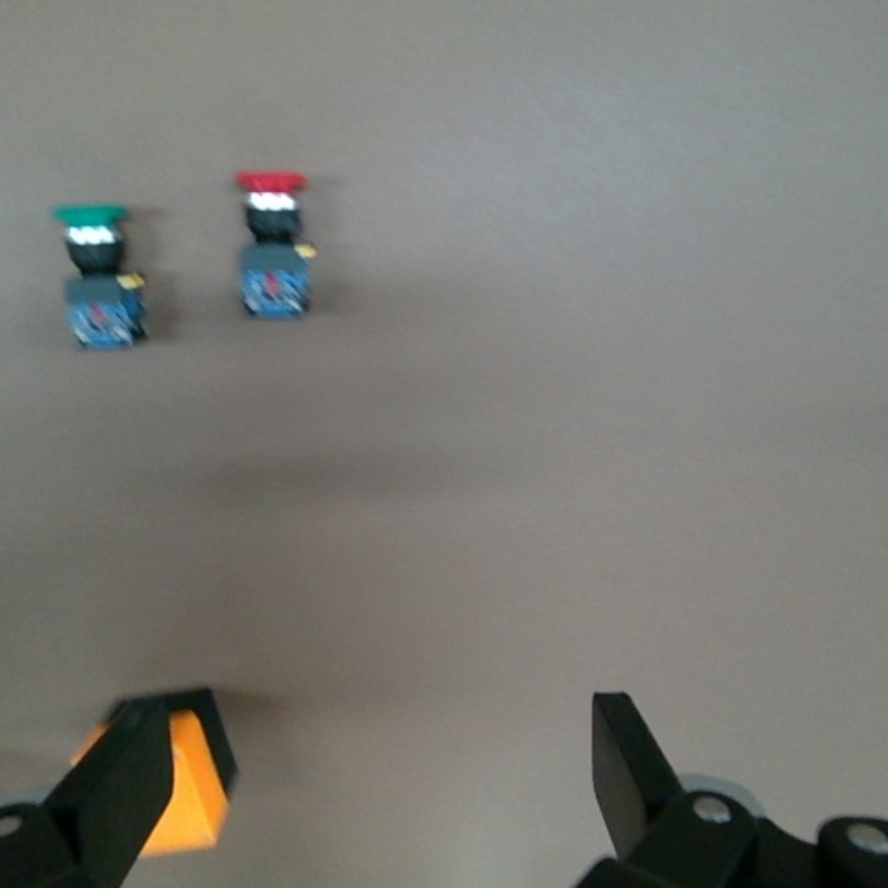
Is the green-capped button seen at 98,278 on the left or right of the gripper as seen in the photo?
left
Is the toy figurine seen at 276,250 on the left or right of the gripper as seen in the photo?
left
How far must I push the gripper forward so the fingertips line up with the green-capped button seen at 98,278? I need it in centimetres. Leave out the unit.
25.3
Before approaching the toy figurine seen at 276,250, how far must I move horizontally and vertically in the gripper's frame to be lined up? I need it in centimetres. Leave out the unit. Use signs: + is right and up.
(-7.1, 14.0)
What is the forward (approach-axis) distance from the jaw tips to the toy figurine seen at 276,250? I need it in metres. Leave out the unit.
0.249
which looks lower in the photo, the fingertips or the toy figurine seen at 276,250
the fingertips
